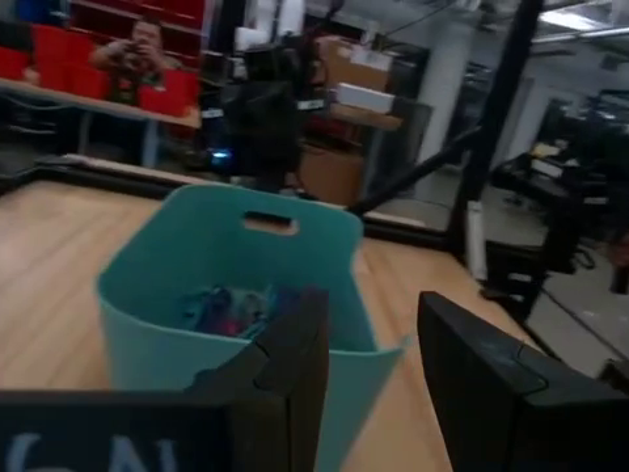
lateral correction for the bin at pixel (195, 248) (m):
0.159 to the left
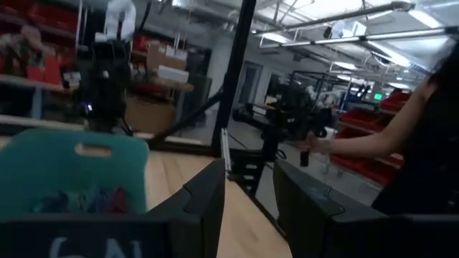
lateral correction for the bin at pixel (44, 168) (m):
0.311 to the left
